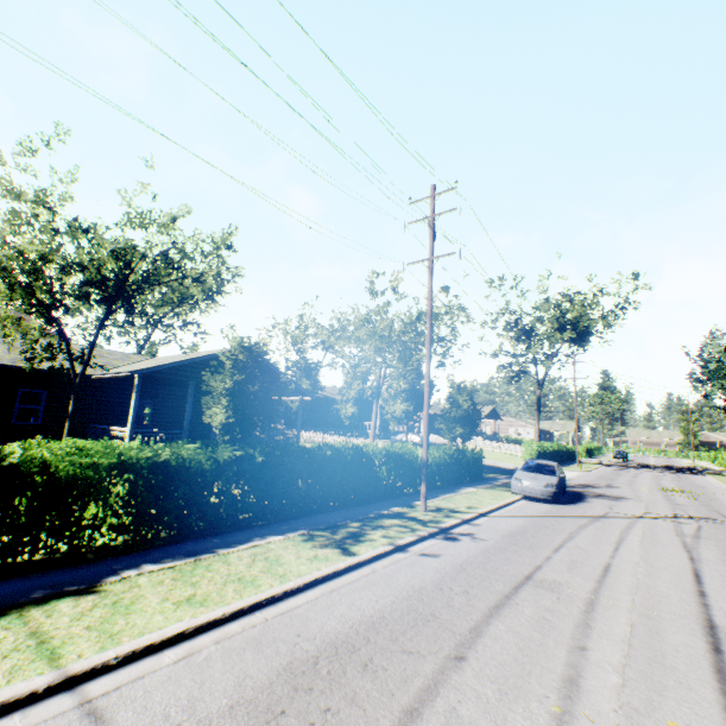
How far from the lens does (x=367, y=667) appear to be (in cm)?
442

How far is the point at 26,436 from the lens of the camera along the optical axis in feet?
57.0

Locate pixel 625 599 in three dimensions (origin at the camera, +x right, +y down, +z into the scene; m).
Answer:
(4.65, 4.21, 6.80)

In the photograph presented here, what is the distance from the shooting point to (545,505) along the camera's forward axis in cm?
1585

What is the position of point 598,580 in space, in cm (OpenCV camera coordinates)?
(469, 436, 764)

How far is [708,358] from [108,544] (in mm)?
46280

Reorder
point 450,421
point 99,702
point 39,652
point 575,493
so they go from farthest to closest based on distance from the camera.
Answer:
1. point 450,421
2. point 575,493
3. point 39,652
4. point 99,702

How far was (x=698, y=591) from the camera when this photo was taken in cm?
743

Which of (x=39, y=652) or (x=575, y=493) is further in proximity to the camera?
(x=575, y=493)

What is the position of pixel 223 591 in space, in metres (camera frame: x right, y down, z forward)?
(-2.17, 3.56, 5.90)

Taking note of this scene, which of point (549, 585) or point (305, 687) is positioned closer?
point (305, 687)

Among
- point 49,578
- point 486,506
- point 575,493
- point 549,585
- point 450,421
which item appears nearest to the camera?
point 49,578

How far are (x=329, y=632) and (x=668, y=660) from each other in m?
4.39

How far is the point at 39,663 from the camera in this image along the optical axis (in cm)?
395

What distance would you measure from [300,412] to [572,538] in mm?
17016

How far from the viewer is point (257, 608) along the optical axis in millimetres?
5637

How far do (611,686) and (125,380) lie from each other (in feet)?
75.7

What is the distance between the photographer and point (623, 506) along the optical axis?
16.7m

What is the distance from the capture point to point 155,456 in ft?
25.8

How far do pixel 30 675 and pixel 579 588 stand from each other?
818cm

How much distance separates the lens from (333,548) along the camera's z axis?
828 cm

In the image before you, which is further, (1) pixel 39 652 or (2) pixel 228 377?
(2) pixel 228 377

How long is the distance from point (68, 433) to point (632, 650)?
13.7 metres
